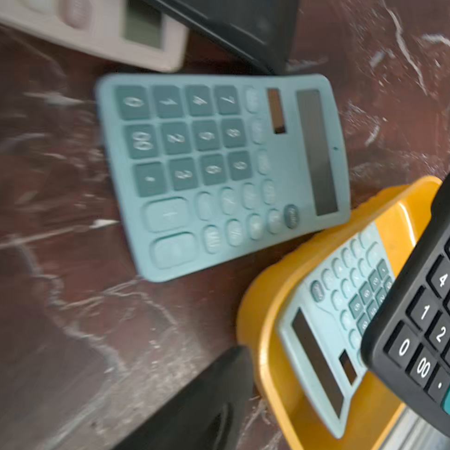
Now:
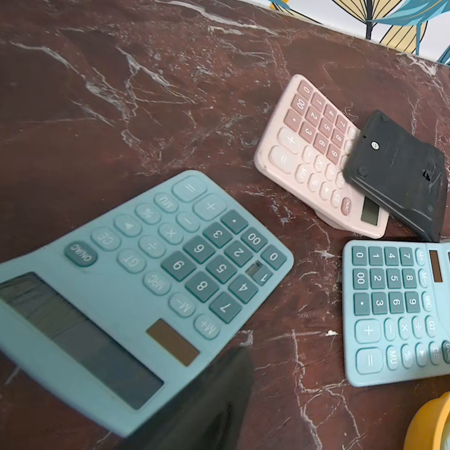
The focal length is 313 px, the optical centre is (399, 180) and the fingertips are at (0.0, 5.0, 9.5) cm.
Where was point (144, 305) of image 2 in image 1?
out of view
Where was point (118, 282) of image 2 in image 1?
out of view
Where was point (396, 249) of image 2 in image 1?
[207, 89]
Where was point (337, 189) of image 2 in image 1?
out of view
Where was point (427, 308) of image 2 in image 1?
[264, 171]
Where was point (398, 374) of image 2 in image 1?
[222, 255]
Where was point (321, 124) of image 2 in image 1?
out of view
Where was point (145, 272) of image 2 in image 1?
out of view
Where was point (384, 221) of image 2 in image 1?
[178, 39]
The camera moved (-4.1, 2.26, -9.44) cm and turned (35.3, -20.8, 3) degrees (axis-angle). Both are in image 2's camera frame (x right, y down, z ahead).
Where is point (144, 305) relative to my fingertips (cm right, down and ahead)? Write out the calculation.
Match in image 1: out of view, so can't triangulate
Depth by eye ≈ 20.1 cm
Right of the camera ≈ -16.5 cm
Down from the camera ≈ 7.5 cm
From the fingertips = (right, down, depth) - fingertips = (-16.5, 7.5, 20.1) - (0.0, 5.0, 9.5) = (-16.5, 2.5, 10.6) cm
Is that point where the fingertips would close? no
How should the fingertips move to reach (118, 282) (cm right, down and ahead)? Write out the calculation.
Match in image 1: out of view, so can't triangulate
Depth by eye ≈ 20.0 cm
Right of the camera ≈ -18.1 cm
Down from the camera ≈ 6.1 cm
From the fingertips = (right, down, depth) - fingertips = (-18.1, 6.1, 20.0) - (0.0, 5.0, 9.5) = (-18.1, 1.1, 10.5) cm
Is that point where the fingertips would close? no
